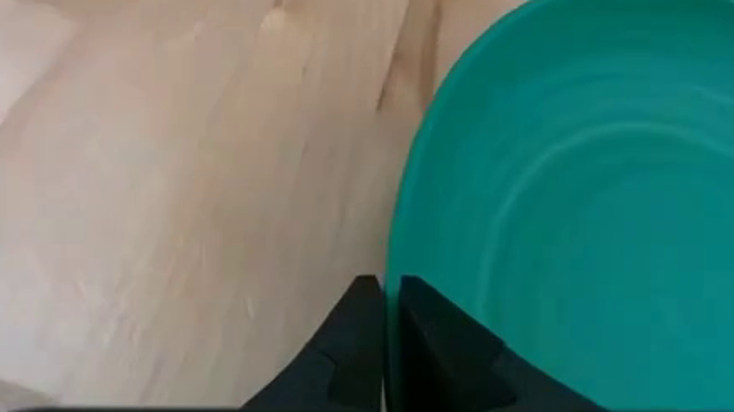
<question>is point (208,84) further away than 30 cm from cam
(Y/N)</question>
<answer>N</answer>
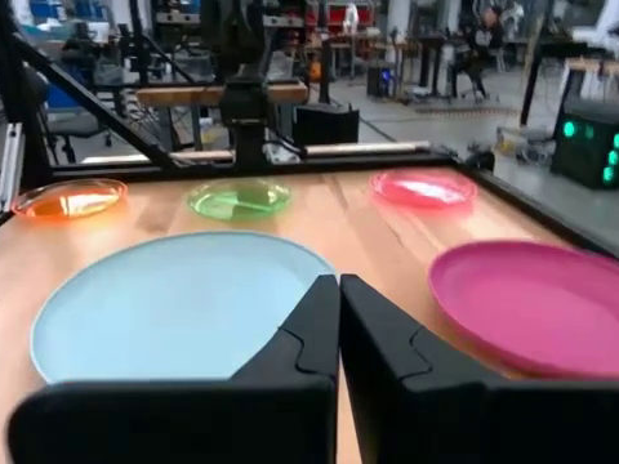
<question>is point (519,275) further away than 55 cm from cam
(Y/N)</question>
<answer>N</answer>
